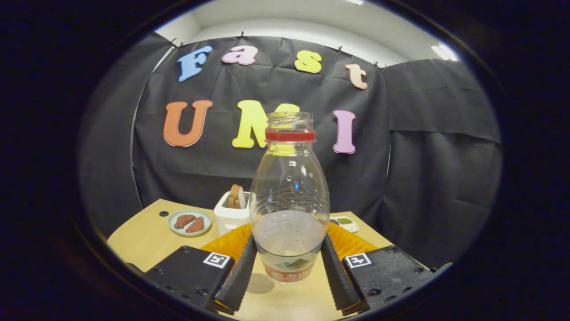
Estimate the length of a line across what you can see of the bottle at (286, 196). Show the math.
True size ≈ 5.3 cm
Edge pixels: (250, 196), (328, 196)
Apparent size = 328 − 250 = 78 px
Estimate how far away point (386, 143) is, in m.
0.911
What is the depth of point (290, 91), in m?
0.754
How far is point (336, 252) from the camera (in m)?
0.079
